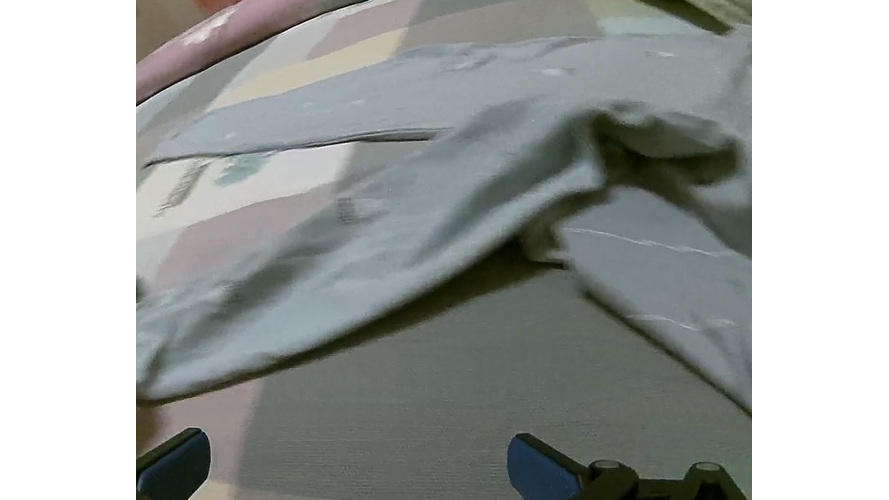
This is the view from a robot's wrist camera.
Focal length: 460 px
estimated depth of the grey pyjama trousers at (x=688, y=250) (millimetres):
205
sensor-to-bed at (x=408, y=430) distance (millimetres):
184
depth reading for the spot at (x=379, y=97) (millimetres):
439
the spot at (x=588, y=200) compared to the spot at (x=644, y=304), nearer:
spot at (x=644, y=304)
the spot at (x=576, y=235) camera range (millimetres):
220
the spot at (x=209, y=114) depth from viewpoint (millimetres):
617
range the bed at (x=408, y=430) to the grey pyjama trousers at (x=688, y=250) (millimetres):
158
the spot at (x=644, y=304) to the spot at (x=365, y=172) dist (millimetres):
227
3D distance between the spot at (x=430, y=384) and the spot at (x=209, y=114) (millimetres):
605
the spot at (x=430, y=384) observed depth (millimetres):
198
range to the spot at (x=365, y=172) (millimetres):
345
